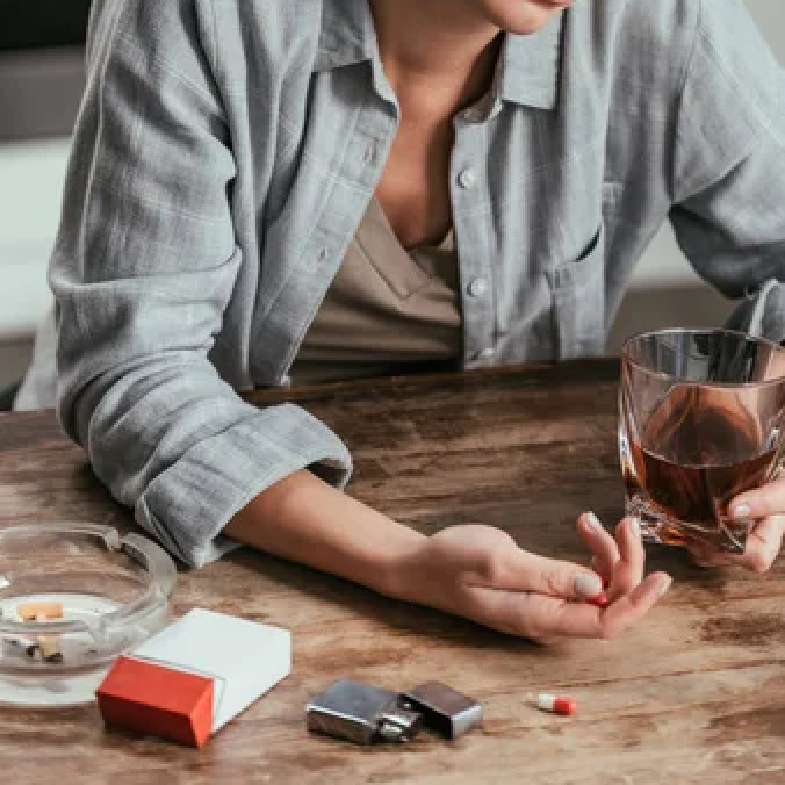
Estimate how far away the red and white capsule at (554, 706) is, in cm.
132.7
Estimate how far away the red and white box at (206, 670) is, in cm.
130.9
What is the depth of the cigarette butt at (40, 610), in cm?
138.4
